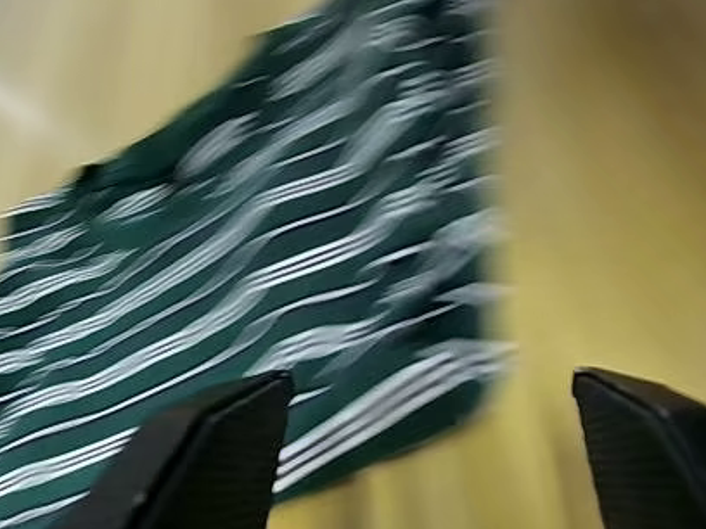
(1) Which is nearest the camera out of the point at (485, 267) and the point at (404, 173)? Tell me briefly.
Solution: Looks like the point at (485, 267).
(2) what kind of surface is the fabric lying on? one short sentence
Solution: It's lying on a smooth, yellowish-tan surface.
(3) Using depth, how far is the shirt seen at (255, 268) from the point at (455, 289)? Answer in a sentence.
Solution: The distance is about 0.086 metres.
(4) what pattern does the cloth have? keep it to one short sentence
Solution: It has white stripes on a dark green background.
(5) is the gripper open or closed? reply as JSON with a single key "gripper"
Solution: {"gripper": "open"}
